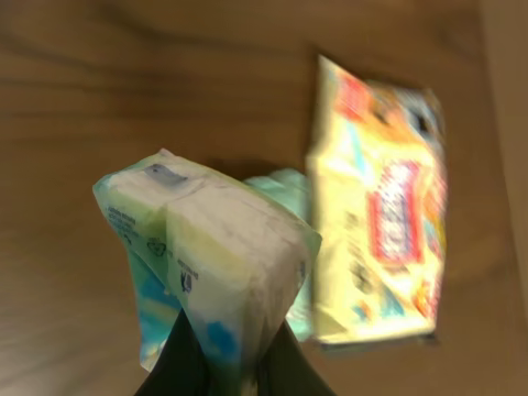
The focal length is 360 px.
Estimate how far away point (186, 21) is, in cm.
25.7
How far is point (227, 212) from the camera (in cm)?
8.7
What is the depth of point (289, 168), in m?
0.282
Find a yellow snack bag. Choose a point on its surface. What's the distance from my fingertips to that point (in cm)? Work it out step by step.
Where the fingertips would meet: pixel (219, 327), depth ~ 9.5 cm
Yellow snack bag: pixel (375, 157), depth ~ 26.0 cm
Forward = object depth - fingertip depth = 26.0 - 9.5 = 16.5 cm
Right of the fingertips ~ 11.4 cm
Down from the fingertips ~ -6.3 cm
Total distance = sqrt(forward**2 + right**2 + down**2) = sqrt(16.5**2 + 11.4**2 + (-6.3)**2) = 21.0 cm
